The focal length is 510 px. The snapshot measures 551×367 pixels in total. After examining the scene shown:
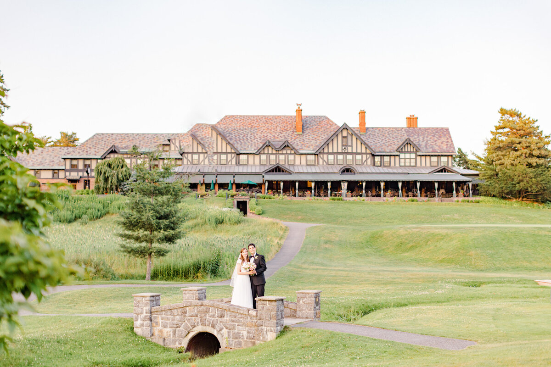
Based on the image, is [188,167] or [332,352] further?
[188,167]

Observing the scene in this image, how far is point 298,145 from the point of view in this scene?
64438mm

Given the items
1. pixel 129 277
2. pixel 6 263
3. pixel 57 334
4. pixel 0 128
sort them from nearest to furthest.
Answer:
pixel 6 263
pixel 0 128
pixel 57 334
pixel 129 277

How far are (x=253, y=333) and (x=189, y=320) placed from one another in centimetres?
203

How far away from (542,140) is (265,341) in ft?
200

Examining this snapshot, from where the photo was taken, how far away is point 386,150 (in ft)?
212

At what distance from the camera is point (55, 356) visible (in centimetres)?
1162

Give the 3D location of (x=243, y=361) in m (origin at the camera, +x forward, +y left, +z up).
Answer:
(10.87, 0.69, -3.79)

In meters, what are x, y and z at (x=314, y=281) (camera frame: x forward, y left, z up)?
(23.19, -1.78, -4.48)

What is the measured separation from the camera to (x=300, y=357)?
10.5m

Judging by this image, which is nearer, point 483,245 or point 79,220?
point 483,245

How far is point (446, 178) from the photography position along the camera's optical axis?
59188mm

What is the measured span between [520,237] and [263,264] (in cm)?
2266

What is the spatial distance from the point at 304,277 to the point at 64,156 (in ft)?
177

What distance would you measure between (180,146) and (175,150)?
2.67 m

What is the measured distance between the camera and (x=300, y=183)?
61.6 m

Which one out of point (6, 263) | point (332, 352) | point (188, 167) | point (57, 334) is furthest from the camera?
point (188, 167)

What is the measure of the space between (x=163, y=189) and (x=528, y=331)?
18.2 m

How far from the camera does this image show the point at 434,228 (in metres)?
34.6

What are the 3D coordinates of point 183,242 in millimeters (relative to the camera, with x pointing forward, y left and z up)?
(29438, 5287, -3432)

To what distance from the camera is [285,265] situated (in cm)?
2719

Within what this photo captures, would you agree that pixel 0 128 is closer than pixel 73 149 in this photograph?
Yes

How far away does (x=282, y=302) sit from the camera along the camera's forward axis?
12.2m
